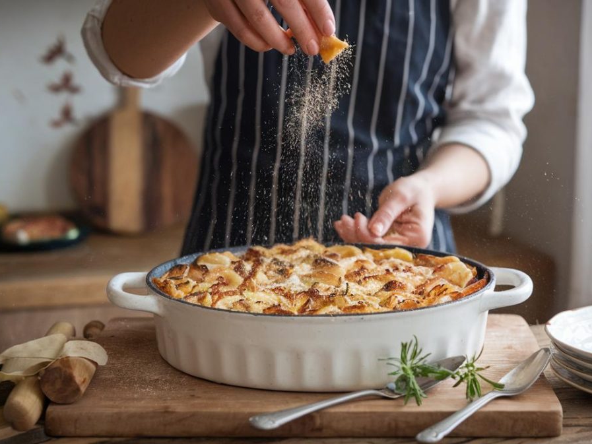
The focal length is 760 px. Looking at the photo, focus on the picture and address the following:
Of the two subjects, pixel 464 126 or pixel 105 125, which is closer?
pixel 464 126

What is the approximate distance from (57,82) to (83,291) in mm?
834

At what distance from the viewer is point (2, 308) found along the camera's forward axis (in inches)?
83.0

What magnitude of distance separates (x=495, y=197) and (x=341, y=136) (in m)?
1.11

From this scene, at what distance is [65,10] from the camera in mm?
2530

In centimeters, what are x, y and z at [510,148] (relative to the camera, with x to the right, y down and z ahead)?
(41, -14, 145)

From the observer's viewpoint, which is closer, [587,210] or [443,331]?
[443,331]

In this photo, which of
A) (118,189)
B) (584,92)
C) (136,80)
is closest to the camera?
(136,80)

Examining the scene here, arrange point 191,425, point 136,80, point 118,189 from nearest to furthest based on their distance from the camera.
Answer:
1. point 191,425
2. point 136,80
3. point 118,189

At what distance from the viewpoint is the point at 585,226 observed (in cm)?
226

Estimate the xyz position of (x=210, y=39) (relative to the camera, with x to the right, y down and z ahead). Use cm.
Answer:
(-16, -35, 147)

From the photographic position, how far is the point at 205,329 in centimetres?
88

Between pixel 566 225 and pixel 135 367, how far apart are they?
171 centimetres

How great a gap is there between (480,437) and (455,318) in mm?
138

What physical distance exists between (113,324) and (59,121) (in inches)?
65.9

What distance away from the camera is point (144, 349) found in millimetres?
1019

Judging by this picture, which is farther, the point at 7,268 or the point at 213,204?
the point at 7,268

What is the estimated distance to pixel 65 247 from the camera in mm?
2374

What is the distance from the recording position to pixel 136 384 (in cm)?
89

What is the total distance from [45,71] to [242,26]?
180cm

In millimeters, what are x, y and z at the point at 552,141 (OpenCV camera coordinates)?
(762, -240, 2235)

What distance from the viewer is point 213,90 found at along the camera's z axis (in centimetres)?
150

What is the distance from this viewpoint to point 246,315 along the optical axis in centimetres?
83
